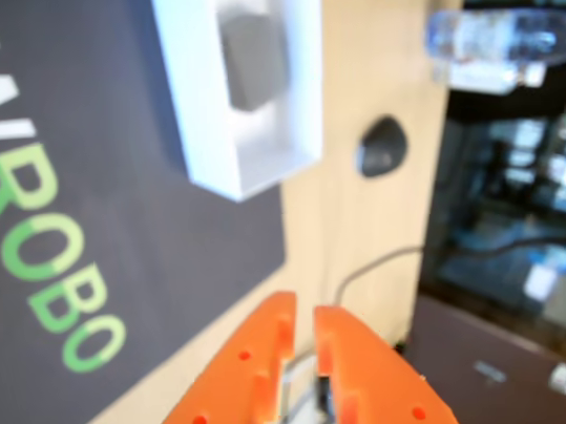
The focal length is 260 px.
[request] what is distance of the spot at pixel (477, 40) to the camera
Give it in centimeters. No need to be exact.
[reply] 35
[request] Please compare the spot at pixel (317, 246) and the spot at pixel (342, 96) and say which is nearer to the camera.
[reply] spot at pixel (342, 96)
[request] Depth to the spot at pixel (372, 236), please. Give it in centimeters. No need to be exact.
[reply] 47
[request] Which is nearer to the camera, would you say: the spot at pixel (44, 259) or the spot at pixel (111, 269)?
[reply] spot at pixel (44, 259)
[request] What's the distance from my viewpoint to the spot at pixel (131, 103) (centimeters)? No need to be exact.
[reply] 19
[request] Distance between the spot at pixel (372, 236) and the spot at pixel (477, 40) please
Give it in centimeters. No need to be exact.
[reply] 34
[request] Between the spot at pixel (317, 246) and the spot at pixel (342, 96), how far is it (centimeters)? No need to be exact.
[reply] 21
